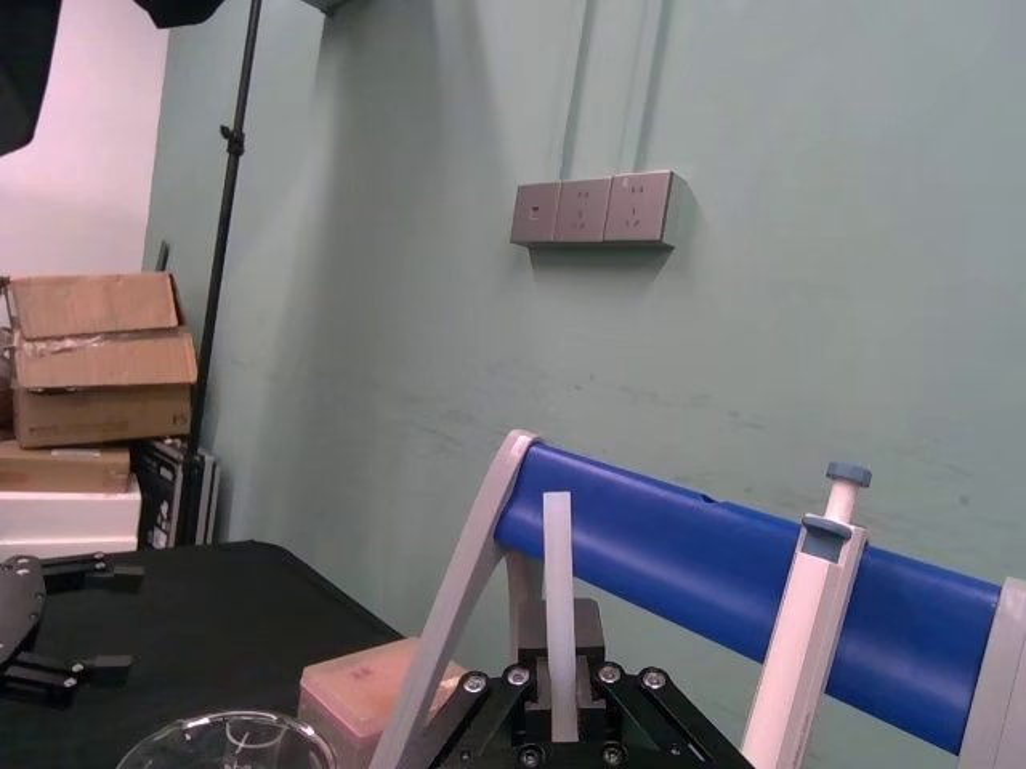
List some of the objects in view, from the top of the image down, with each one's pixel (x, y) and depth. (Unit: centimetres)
grey wall socket: [582, 205], 86.9 cm
grey wall socket: [642, 207], 79.7 cm
grey wall socket: [534, 218], 93.1 cm
cardboard box: [96, 358], 165.5 cm
cardboard box: [103, 470], 164.1 cm
white foam box: [24, 516], 152.5 cm
white foam box: [8, 548], 151.7 cm
blue and white rack: [933, 654], 25.9 cm
white foam box: [348, 700], 46.7 cm

